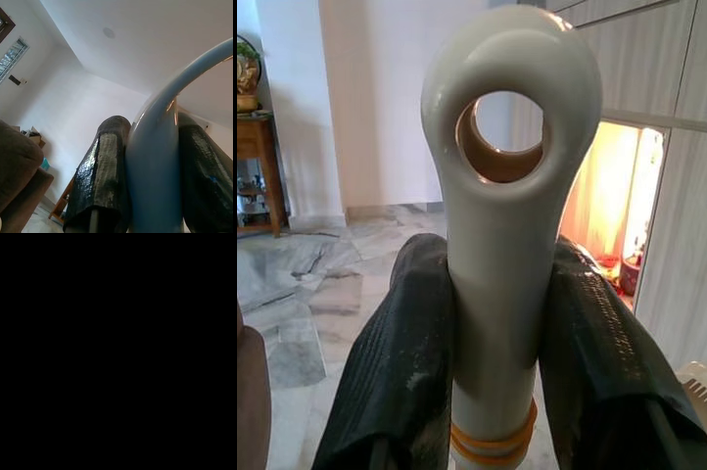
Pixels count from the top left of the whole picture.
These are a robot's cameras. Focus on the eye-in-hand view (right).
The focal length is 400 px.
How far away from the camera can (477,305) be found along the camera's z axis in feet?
0.245

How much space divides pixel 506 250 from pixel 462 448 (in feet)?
0.186

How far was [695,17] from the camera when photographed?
39.73 inches

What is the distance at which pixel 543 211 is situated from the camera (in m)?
0.066

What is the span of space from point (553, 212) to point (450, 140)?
0.021 metres

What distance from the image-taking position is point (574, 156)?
65 mm

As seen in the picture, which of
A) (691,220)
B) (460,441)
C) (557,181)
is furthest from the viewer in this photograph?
(691,220)

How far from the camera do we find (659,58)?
1.141m

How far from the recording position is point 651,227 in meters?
1.217

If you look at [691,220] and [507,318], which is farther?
[691,220]

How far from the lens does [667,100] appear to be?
1.116 metres

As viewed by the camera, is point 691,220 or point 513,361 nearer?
point 513,361

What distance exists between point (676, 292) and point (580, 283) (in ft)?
3.907

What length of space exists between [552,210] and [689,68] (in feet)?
3.883

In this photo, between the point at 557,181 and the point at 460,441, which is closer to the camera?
the point at 557,181

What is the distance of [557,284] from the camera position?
7.8cm

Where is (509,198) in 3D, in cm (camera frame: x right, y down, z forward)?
(0.6, -0.6, 6.4)

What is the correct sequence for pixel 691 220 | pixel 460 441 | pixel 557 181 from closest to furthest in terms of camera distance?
pixel 557 181
pixel 460 441
pixel 691 220

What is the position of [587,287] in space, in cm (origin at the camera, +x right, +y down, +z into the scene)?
(2.2, 1.0, 7.6)

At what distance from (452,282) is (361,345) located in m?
0.020

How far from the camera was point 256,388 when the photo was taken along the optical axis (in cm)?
81.1

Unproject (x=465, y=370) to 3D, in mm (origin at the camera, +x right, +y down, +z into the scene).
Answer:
(-1, 28, 83)

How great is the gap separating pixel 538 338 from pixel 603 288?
17mm
